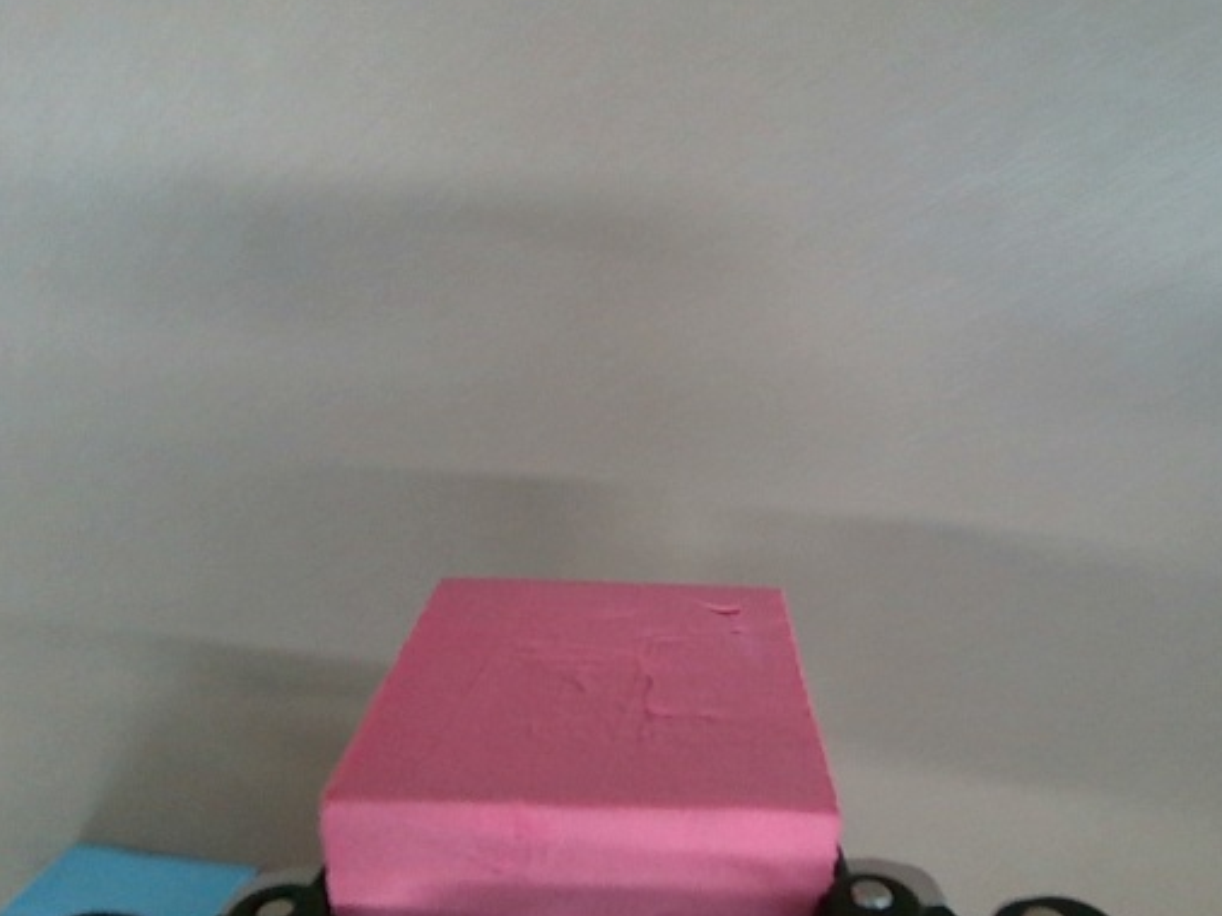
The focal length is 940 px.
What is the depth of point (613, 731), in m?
0.12
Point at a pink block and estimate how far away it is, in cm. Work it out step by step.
Position in the image: (582, 823)
Edges: (324, 811), (837, 811)
Span in the image = 837 − 324 = 513 px
True span ≈ 5.9 cm
Distance = focal length × true span / span in the image = 940 × 5.9 / 513 = 10.8 cm
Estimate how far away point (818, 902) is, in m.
0.11
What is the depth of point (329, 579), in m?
0.26
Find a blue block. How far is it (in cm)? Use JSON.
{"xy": [179, 895], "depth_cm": 27.2}
